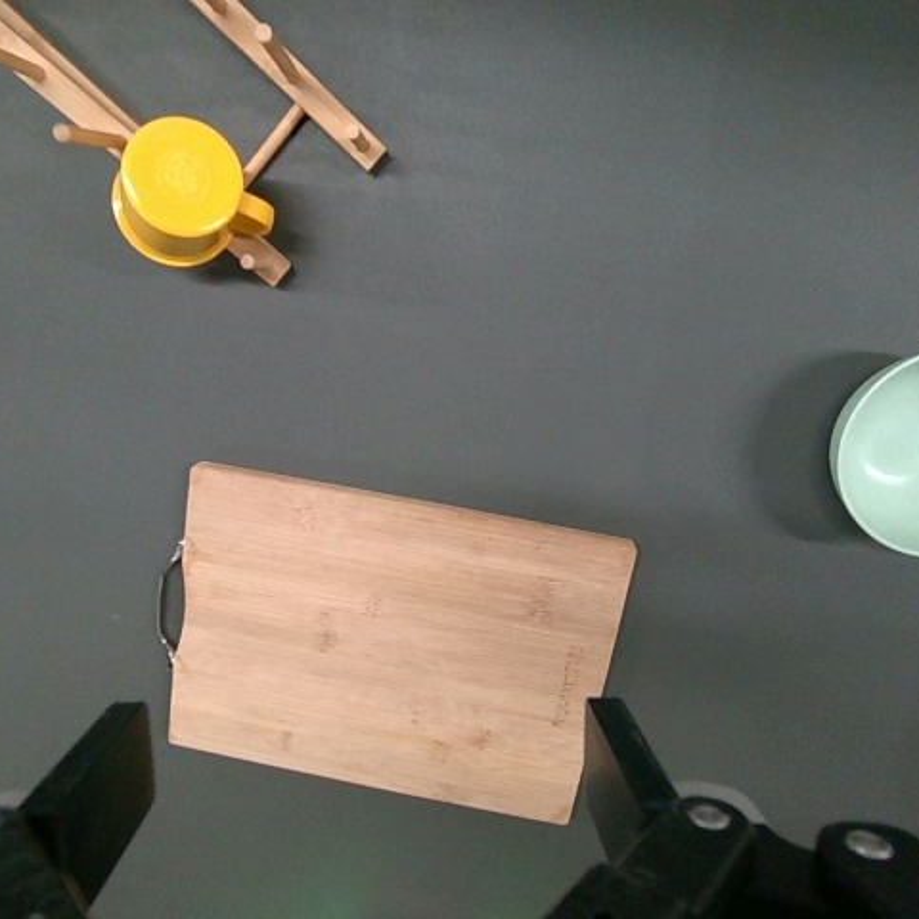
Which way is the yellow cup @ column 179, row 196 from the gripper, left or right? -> left
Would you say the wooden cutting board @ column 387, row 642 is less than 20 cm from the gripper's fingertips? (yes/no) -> No.
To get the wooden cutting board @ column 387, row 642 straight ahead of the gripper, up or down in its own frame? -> down
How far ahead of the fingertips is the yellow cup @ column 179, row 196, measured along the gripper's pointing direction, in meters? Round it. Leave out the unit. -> 0.27
